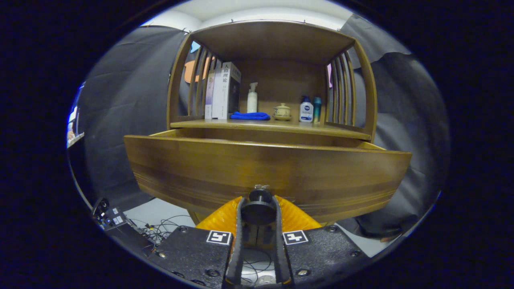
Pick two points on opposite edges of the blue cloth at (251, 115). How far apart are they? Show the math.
Physical size ≈ 14.1 cm
Edges: (231, 115), (269, 116)
Size in pixels = √((269 − 231)² + (116 − 115)²) = 38 px
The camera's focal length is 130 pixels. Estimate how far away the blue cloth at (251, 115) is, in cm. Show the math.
Distance = focal length × physical size ÷ size in pixels = 130 × 14.1 ÷ 38 = 48.2 cm
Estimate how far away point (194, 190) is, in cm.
15.0
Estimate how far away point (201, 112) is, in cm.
46.1
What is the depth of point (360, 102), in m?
0.665
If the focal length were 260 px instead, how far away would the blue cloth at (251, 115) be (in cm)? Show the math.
Distance = focal length × physical size ÷ size in pixels = 260 × 14.1 ÷ 38 = 96.5 cm
